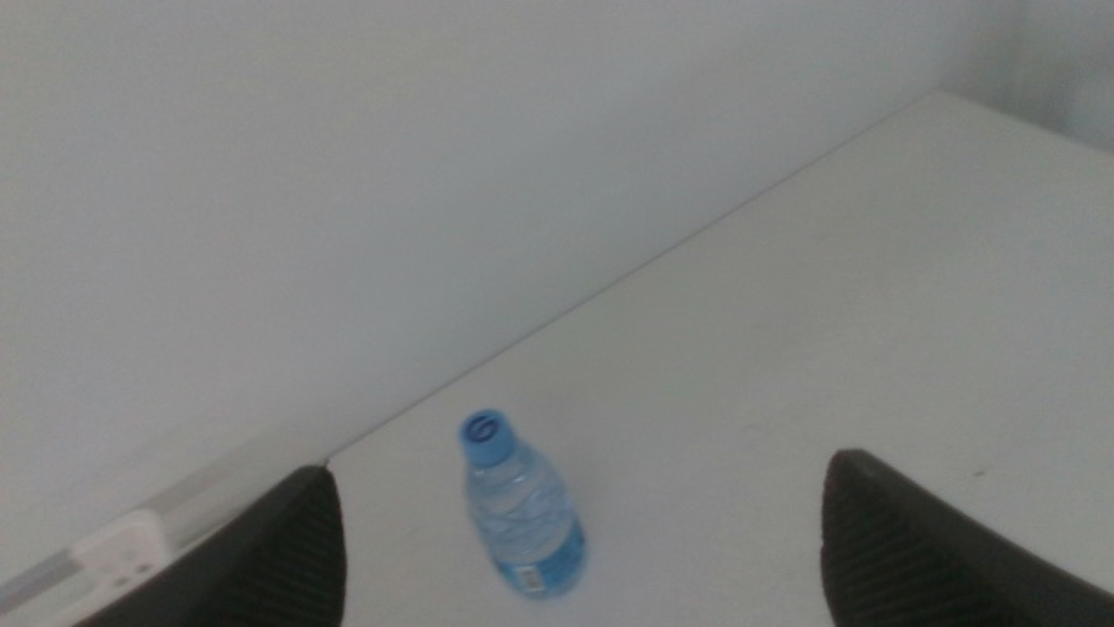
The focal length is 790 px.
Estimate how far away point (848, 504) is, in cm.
10.9
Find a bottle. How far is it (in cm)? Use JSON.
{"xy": [519, 521], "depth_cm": 48.6}
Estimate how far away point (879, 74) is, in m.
0.811
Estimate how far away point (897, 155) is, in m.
0.797
